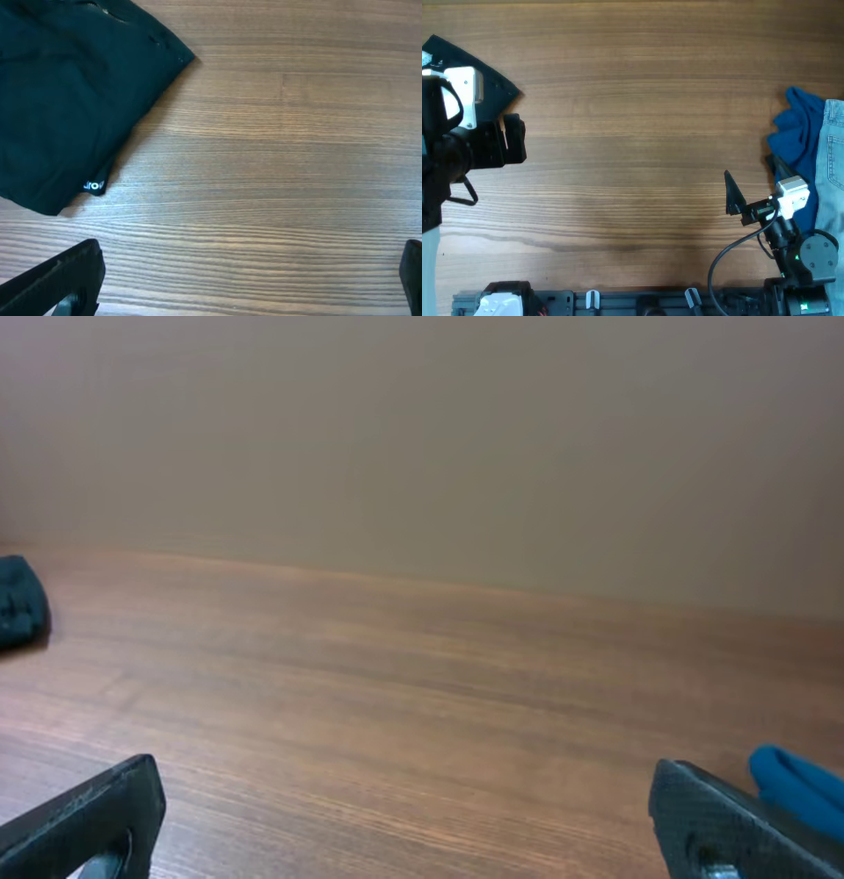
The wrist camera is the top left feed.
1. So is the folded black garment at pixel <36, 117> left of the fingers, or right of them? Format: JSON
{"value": "left"}
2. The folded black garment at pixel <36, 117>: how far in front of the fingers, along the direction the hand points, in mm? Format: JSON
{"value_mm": 251}
